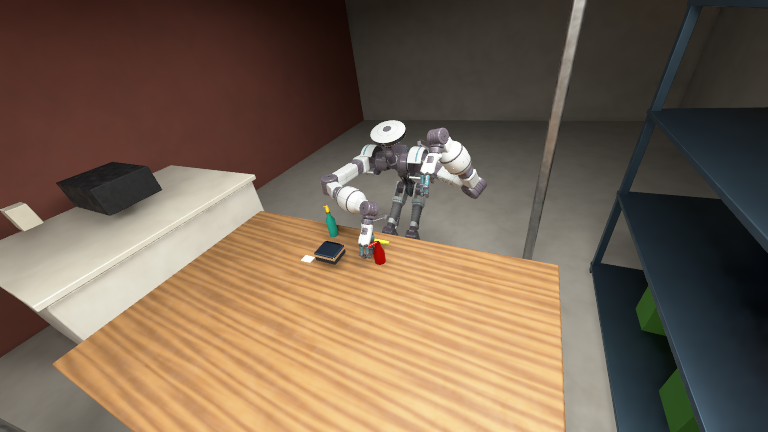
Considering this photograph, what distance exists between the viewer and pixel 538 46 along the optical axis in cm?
510.7

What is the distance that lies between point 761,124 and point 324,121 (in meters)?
5.712

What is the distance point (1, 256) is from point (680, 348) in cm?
405.4

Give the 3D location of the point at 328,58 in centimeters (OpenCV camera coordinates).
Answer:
(-112.1, -318.0, 580.2)

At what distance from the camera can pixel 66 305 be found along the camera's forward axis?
1.732 meters

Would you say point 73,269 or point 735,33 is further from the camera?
point 735,33

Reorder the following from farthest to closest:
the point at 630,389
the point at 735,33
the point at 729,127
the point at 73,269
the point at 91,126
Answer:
the point at 735,33 → the point at 91,126 → the point at 73,269 → the point at 630,389 → the point at 729,127

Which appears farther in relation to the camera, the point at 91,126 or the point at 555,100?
the point at 91,126

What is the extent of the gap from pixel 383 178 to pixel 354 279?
9.969 feet

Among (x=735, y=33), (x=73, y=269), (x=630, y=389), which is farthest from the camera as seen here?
(x=735, y=33)

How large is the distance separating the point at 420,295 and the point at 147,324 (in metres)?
1.401

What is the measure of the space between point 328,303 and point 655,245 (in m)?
1.803

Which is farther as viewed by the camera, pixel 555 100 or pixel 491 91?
pixel 491 91

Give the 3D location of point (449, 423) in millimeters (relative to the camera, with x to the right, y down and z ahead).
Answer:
(217, 689, 954)

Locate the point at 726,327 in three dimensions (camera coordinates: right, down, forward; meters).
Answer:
(1.396, 0.454, 1.171)

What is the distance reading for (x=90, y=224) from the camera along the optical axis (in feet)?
7.649

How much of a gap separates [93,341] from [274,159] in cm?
385.3

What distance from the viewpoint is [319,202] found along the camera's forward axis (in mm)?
4063

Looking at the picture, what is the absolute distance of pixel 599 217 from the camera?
3.045m

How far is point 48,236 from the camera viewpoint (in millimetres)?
2249

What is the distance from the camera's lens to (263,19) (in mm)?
4336

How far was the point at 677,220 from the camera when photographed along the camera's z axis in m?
1.728

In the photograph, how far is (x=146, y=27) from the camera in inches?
120.95
